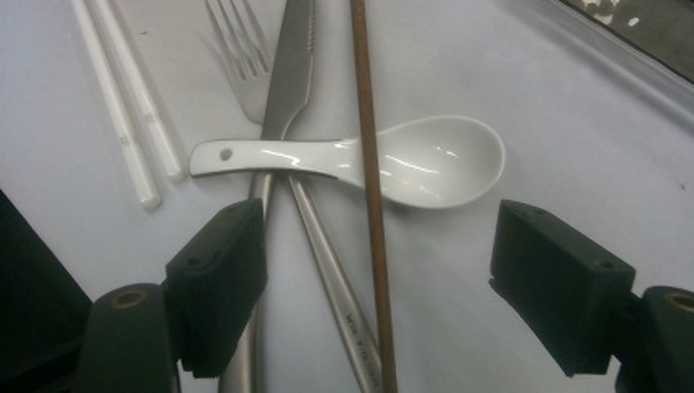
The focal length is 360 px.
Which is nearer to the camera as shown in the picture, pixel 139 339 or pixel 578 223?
pixel 139 339

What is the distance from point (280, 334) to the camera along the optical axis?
0.149 meters

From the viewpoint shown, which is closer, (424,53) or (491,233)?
(491,233)

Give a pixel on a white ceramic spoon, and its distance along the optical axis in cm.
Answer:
[426, 159], 15.3 cm

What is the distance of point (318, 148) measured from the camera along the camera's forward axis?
153 mm

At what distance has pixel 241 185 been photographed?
16.4 centimetres

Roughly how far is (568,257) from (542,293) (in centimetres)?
1.2

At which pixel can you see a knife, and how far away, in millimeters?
(297,67), 167 millimeters

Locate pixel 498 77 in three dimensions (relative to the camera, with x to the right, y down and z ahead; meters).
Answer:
(0.075, -0.059, 0.175)

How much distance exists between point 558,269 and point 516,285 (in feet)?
0.052

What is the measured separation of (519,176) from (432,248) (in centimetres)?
5.3

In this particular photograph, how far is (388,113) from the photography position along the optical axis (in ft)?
0.562

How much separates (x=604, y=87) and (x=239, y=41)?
18.3 cm

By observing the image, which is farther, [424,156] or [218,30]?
[218,30]

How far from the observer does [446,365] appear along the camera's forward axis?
0.476 ft

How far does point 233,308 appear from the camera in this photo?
76 millimetres

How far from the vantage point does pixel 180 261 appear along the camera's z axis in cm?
6.9

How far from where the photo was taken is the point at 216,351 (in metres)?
0.070

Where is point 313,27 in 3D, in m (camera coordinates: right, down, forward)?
(-0.016, -0.082, 0.171)
